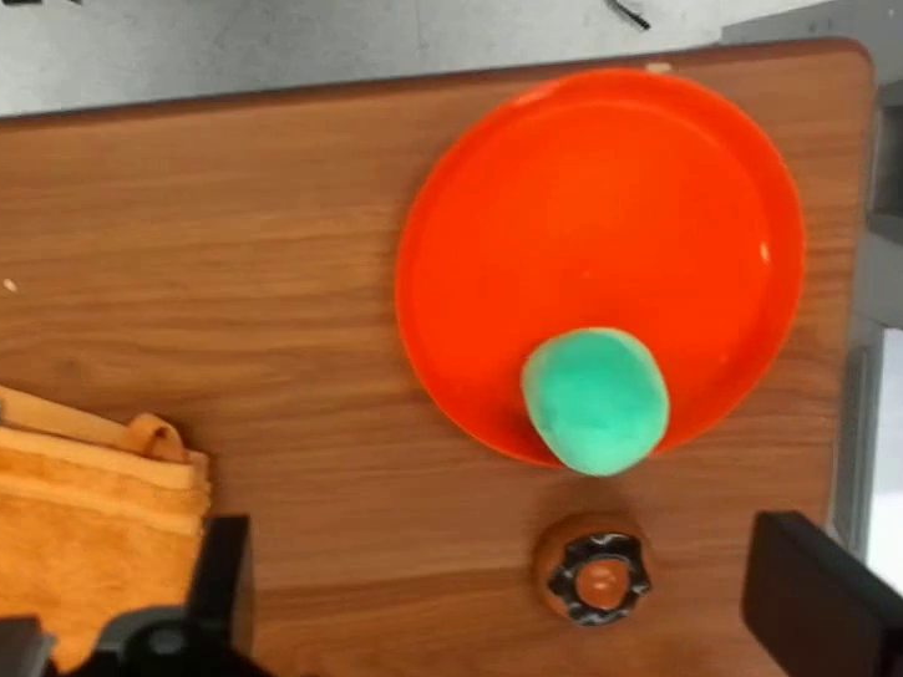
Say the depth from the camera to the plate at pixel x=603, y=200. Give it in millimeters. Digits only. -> 430
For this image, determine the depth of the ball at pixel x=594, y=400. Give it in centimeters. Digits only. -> 40.2
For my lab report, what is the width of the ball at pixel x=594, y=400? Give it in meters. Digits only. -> 0.065
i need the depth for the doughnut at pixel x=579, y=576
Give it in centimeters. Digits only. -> 47.7
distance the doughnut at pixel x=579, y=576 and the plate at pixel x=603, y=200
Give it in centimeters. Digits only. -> 18.9
